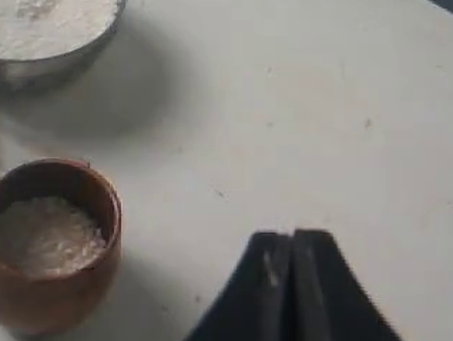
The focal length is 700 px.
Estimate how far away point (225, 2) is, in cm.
58.9
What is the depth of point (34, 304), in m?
0.340
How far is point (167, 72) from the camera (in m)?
0.525
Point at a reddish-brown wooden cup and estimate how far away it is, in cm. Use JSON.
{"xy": [32, 304], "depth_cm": 33.9}
